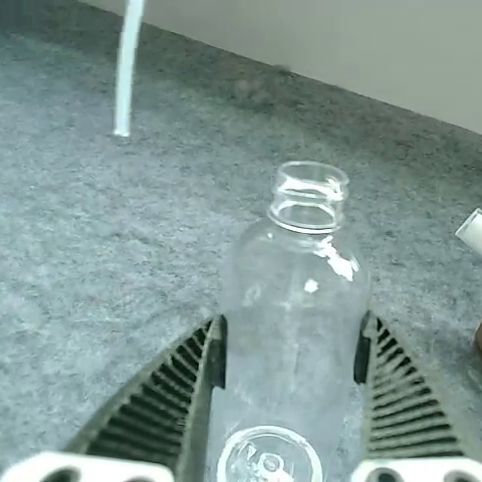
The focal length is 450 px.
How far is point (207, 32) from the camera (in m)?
0.509
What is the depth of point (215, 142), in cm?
36.9
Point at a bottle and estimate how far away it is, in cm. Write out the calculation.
Location: (295, 280)
Endpoints: (226, 317), (359, 330)
Apparent size = sqrt((359 - 226)**2 + (330 - 317)**2) = 134 px
True size ~ 3.8 cm
Depth = focal length * true size / apparent size = 450 * 3.8 / 134 = 12.8 cm
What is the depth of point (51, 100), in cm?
38.6
